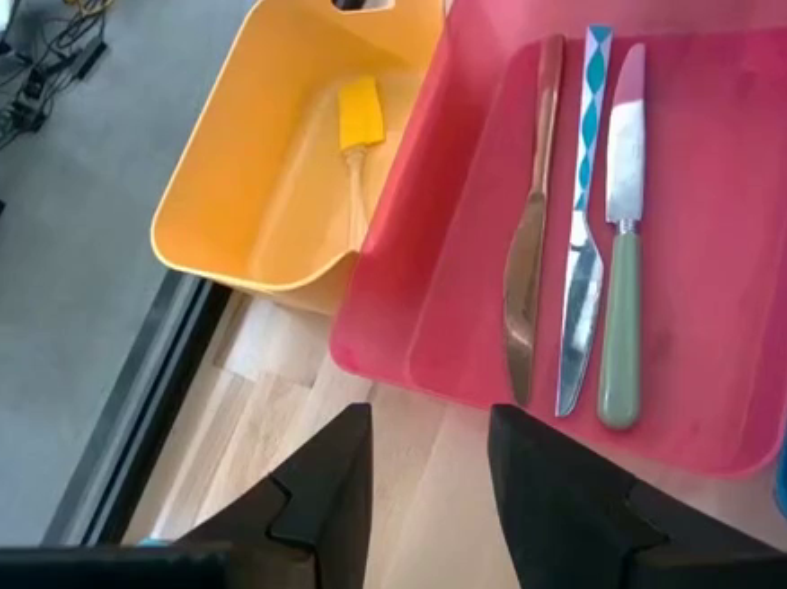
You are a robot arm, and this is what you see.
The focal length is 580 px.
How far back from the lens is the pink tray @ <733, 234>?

27.7 cm

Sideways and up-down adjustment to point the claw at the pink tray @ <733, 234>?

15.9 cm to the right and 0.3 cm up

